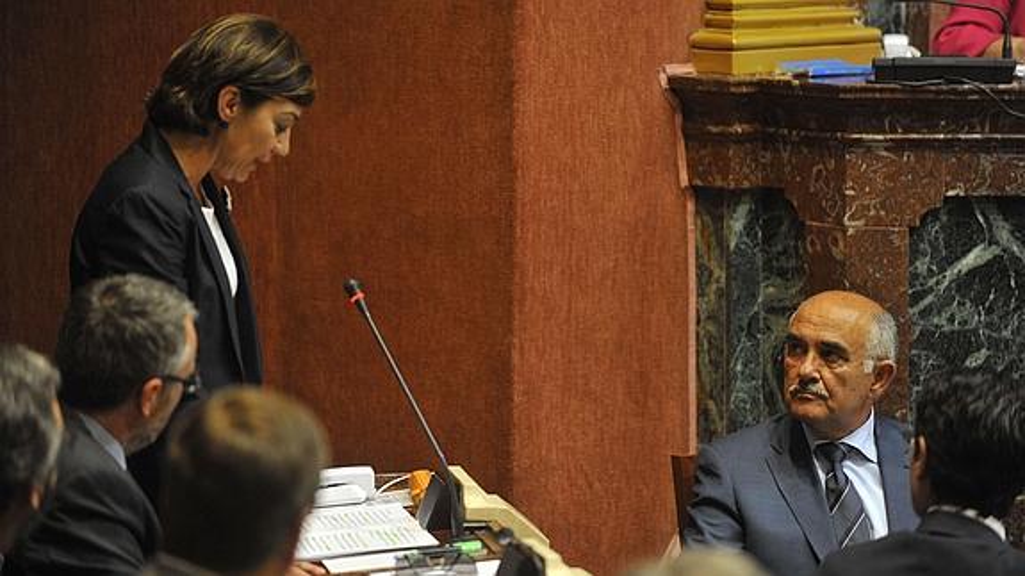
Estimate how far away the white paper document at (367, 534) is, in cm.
753.5
